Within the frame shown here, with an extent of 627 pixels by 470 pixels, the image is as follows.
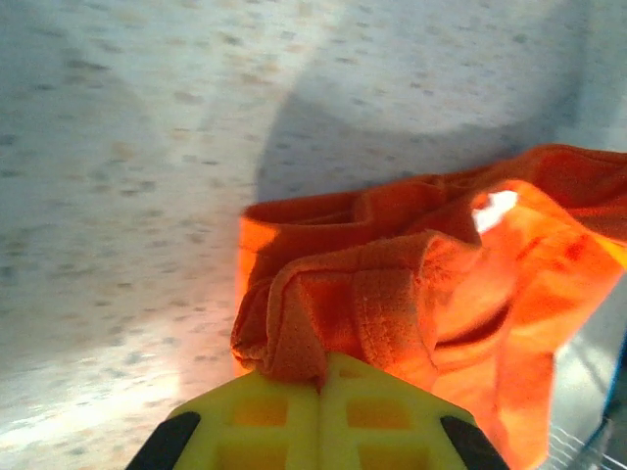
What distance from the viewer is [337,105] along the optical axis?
11.9cm

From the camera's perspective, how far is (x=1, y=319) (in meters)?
0.079

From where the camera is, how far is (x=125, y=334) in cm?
9.5

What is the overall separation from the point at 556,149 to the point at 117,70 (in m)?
0.189

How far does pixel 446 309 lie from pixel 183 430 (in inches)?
4.59

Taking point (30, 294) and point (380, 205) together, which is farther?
point (380, 205)

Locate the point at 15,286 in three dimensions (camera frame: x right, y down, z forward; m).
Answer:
(-0.062, 0.011, 0.079)

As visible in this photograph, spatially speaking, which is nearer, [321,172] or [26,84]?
[26,84]

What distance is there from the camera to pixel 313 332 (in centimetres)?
8.0

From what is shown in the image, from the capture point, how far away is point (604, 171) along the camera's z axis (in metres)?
0.178

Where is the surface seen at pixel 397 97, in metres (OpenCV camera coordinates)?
(0.030, -0.048, 0.134)

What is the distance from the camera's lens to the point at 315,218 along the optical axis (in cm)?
12.0

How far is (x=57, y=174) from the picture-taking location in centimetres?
7.9

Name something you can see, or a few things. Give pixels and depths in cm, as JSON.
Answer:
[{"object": "t-shirt", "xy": [441, 284], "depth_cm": 13.1}]

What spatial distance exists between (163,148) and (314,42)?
0.053 meters

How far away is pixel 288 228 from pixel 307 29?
0.184 feet

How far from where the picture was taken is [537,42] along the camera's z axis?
18.3cm
